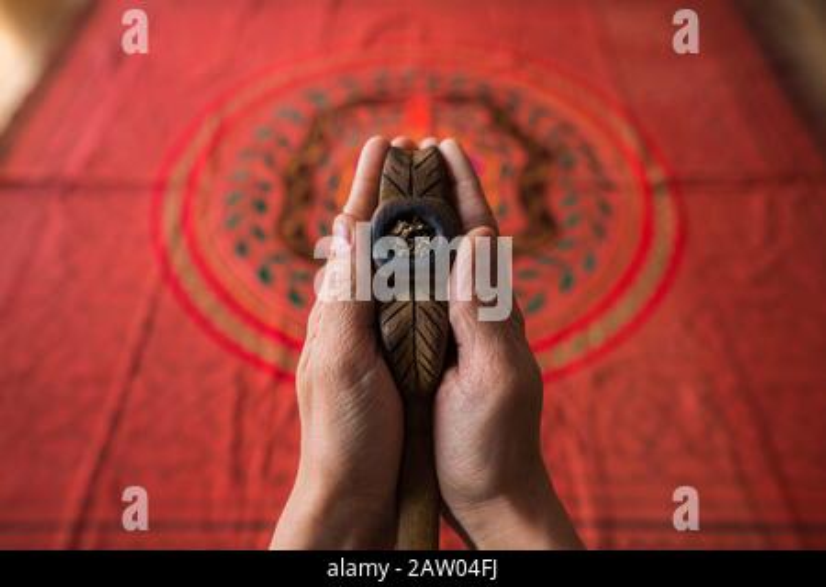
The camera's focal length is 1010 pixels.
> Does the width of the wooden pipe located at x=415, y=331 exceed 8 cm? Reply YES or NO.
NO.
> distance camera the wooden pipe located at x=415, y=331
52.3 cm or so.
